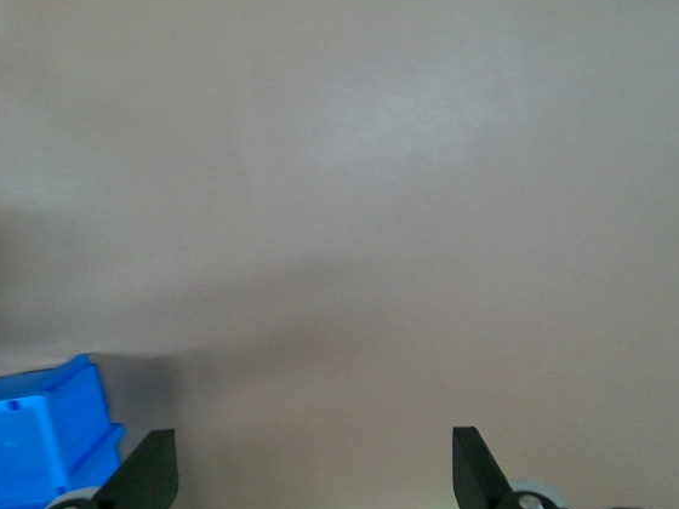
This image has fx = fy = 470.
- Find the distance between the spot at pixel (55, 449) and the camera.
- Close to 565 mm.
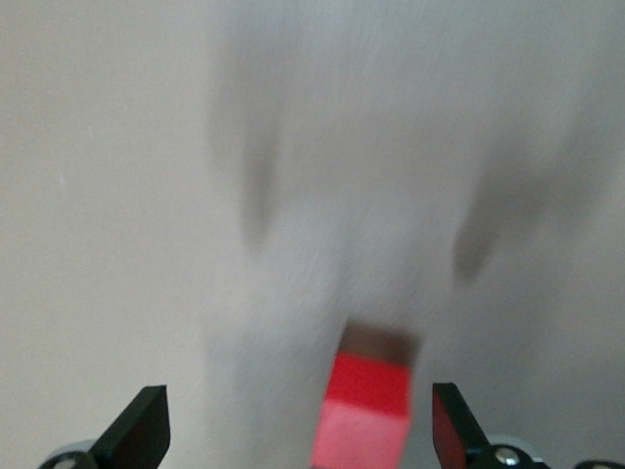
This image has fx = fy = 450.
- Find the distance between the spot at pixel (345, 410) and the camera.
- Close to 157 mm.
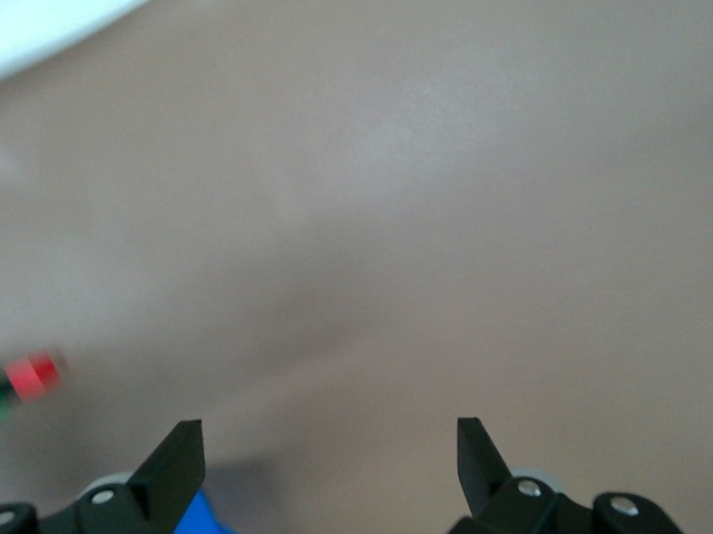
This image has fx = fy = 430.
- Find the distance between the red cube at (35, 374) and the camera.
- Close to 570 mm.
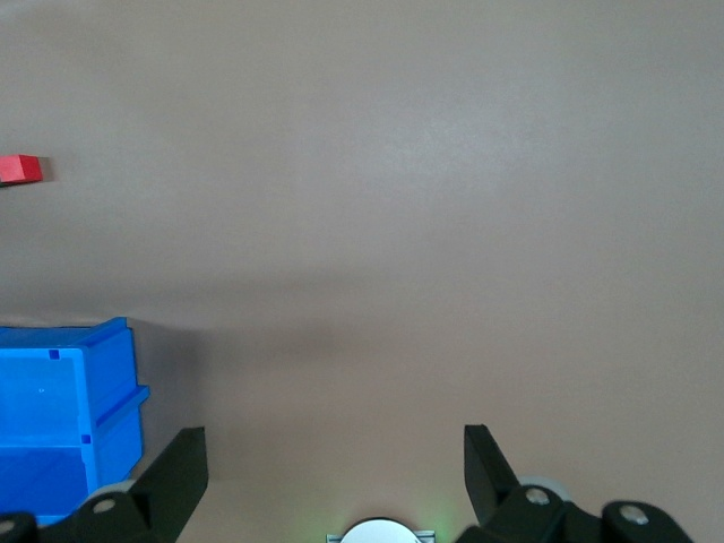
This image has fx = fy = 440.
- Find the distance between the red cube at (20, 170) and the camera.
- Close to 613 mm.
